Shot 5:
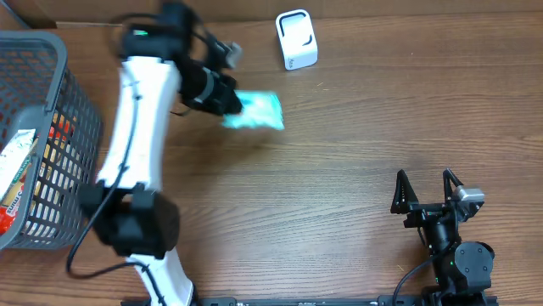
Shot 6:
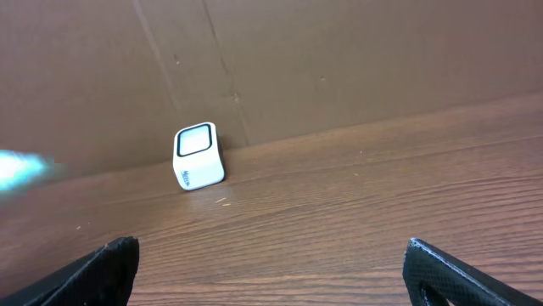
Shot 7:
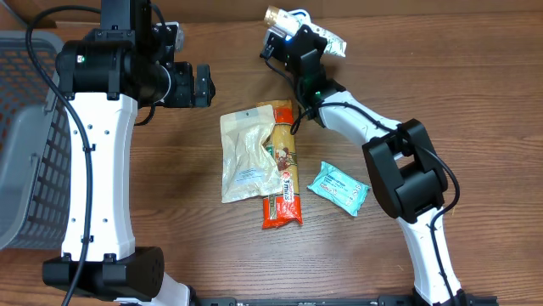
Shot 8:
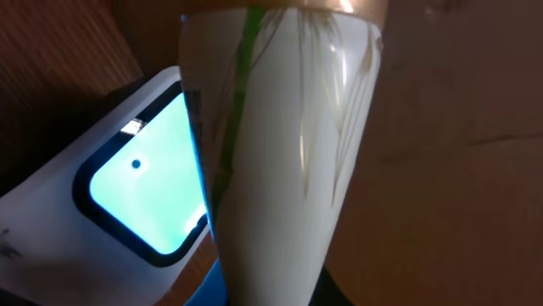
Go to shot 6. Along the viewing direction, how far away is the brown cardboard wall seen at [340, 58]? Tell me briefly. Its depth is about 21.6 inches.
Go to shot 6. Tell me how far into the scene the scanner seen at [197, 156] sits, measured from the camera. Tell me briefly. The scanner seen at [197, 156] sits about 20.4 inches away.
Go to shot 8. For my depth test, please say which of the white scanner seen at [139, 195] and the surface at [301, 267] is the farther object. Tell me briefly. The white scanner seen at [139, 195], it's more distant.
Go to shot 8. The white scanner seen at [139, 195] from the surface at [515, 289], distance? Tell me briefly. Straight line: 12.9 inches.
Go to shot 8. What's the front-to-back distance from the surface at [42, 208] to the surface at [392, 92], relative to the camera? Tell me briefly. Roughly 3.8 inches farther from the camera.
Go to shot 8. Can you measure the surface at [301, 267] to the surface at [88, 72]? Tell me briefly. Looks like 8.0 inches.
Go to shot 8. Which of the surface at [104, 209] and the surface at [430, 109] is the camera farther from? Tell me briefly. I think the surface at [430, 109].
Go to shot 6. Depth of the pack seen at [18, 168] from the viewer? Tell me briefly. 31.5 inches from the camera.
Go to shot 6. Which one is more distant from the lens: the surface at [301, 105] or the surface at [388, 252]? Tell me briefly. The surface at [301, 105] lies farther out.
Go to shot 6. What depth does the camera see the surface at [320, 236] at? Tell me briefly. Looks like 13.6 inches.
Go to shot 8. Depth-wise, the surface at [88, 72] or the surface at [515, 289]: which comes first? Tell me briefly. The surface at [88, 72] is closest.
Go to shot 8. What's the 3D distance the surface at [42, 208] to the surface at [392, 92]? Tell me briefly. It's about 8.2 inches.
